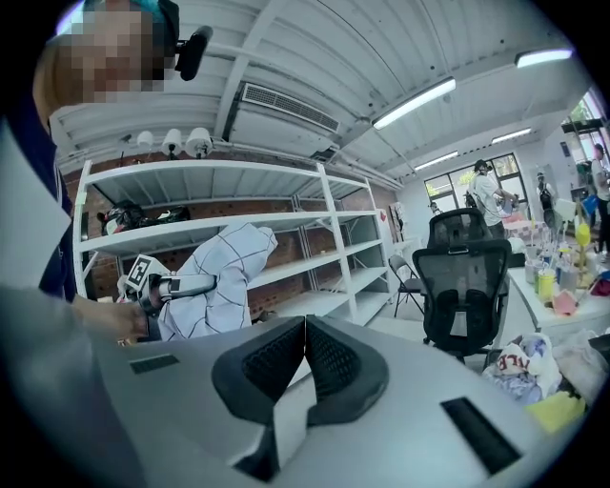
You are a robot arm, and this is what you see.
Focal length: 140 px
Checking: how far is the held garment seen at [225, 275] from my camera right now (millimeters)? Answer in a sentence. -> In camera coordinates, the held garment seen at [225, 275] has a depth of 202mm.
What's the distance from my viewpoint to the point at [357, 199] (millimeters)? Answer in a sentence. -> The estimated depth of the point at [357, 199] from the camera is 2818mm.
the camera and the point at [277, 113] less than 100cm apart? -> no
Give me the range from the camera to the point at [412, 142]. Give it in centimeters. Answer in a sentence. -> The distance from the camera to the point at [412, 142] is 234.7cm.
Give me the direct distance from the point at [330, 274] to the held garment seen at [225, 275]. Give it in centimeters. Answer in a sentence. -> The segment joining the point at [330, 274] and the held garment seen at [225, 275] has a length of 203.6cm.
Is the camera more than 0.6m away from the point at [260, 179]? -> yes
